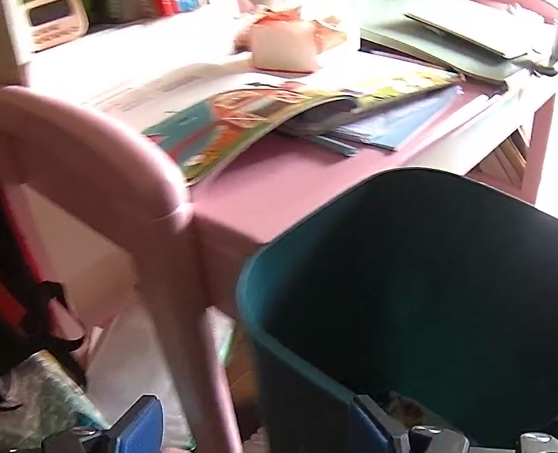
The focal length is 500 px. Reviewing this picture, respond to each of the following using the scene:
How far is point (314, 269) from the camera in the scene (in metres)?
0.350

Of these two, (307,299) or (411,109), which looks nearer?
(307,299)

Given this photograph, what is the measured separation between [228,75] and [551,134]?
3.268ft

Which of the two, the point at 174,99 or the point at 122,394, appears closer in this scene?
the point at 174,99

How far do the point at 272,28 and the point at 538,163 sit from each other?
0.970 metres

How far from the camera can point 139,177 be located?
324 mm

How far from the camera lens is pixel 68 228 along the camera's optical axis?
0.787 m

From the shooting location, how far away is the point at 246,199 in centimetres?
35.6

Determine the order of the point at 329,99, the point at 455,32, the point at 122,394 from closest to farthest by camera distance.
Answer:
the point at 329,99
the point at 455,32
the point at 122,394

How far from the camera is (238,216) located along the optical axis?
339 mm

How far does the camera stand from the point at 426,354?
1.492ft

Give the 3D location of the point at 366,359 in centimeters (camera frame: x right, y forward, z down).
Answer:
(8.5, 46.2, 12.6)

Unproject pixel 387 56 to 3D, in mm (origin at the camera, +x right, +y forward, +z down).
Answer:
(138, 603, -219)

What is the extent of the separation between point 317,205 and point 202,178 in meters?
0.084

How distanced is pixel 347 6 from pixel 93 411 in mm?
645

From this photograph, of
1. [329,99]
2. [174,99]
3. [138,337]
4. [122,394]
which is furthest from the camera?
[138,337]

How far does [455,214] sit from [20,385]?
0.643 metres

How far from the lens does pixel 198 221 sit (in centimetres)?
35.1

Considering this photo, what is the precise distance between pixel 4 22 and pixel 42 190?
22.9 centimetres

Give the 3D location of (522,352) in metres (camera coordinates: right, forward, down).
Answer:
(0.207, 0.377, 0.101)

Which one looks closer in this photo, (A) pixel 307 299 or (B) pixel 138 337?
(A) pixel 307 299

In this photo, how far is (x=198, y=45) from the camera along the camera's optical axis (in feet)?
2.083

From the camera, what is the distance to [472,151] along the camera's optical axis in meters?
0.557
